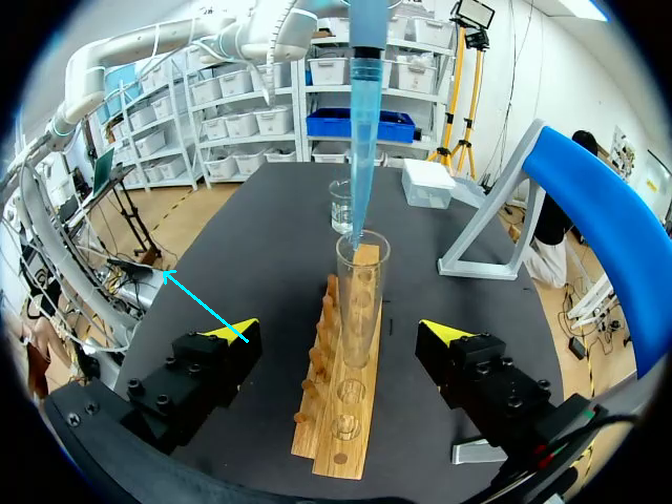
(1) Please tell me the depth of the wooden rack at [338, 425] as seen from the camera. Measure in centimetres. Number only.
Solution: 12.2
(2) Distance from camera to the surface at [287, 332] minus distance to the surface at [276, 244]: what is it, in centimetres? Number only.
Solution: -12.2
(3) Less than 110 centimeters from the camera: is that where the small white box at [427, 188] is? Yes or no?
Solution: yes
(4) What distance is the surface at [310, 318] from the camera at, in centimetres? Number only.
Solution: 28.1
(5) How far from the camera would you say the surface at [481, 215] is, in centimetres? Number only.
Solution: 25.8
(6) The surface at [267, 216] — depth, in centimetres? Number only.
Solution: 44.8
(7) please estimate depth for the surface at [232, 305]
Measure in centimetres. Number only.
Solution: 29.0
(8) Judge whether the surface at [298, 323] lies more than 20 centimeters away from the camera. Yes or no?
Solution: yes
